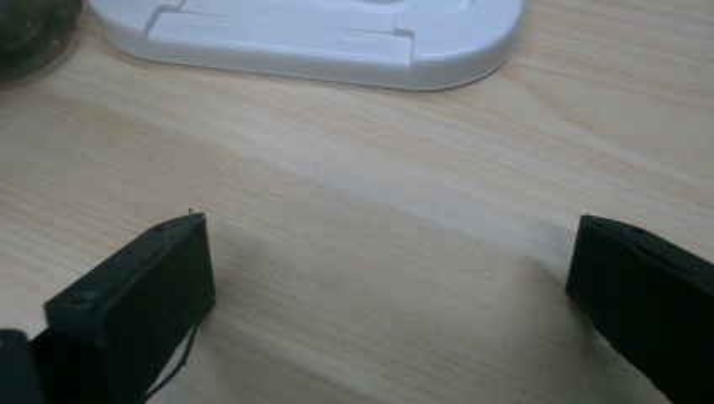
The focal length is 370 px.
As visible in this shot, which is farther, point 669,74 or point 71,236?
point 669,74

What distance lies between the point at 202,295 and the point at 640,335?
0.086m

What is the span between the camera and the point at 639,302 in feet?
0.216

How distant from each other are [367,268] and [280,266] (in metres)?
0.024

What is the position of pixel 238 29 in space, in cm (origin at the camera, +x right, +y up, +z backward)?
(-4.2, 6.2, -13.0)

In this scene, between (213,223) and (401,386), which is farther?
(213,223)

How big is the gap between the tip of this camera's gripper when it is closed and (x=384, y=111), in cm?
3.9

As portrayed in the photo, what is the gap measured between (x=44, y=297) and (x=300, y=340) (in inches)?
2.79

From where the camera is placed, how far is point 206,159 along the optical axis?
117 millimetres

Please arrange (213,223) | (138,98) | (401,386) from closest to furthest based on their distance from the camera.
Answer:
1. (401,386)
2. (213,223)
3. (138,98)

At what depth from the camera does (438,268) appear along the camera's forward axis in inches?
3.95

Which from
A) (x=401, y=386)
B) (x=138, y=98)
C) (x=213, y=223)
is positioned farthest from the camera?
(x=138, y=98)

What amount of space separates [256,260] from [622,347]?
86 millimetres

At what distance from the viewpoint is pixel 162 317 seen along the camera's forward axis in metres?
0.065

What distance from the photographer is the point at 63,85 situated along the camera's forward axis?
133 millimetres

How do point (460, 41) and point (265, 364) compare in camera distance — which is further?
point (460, 41)

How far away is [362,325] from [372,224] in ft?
0.093

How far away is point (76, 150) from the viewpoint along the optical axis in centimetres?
12.0

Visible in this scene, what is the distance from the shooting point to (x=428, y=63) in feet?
0.397

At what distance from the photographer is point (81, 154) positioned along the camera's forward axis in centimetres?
11.9

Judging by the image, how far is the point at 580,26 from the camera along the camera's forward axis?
145 millimetres

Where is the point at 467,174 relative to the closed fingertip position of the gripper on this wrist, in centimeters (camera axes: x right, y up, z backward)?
(2.6, 1.5, -0.2)

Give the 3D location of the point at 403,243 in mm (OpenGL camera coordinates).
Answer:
(13, -12, -104)

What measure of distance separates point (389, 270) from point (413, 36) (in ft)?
0.265

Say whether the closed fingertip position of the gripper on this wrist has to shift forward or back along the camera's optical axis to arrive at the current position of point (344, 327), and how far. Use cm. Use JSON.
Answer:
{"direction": "back", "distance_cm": 1.9}

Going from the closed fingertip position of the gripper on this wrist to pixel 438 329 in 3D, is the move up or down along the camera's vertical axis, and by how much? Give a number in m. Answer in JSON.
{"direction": "down", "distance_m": 0.026}

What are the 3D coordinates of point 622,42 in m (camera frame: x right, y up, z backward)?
(0.103, 0.061, -0.140)
